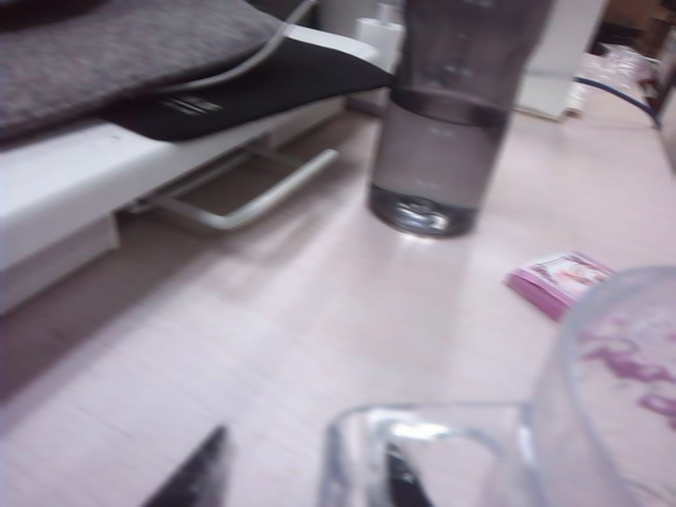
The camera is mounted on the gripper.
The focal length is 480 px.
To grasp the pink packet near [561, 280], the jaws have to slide right.
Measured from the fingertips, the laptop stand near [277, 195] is fourteen centimetres away.
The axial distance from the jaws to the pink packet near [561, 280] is fourteen centimetres.
